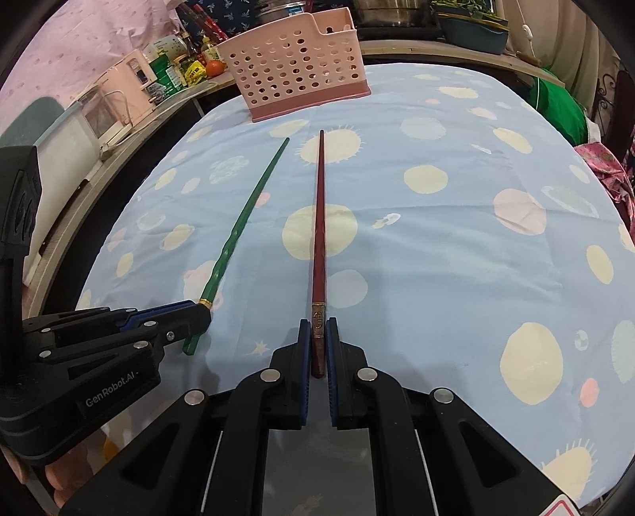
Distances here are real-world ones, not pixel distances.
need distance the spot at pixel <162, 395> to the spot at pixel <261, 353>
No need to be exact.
The vector from the spot at pixel <162, 395> to the spot at pixel <261, 353> has a length of 3 in.

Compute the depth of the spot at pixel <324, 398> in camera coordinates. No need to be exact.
From the lens, the spot at pixel <324, 398> is about 4 in away.

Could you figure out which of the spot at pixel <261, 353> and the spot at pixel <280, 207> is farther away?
For the spot at pixel <261, 353> versus the spot at pixel <280, 207>, the deeper object is the spot at pixel <280, 207>.

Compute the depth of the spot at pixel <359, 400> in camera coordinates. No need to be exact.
In this image, the depth of the spot at pixel <359, 400> is roughly 3 in.

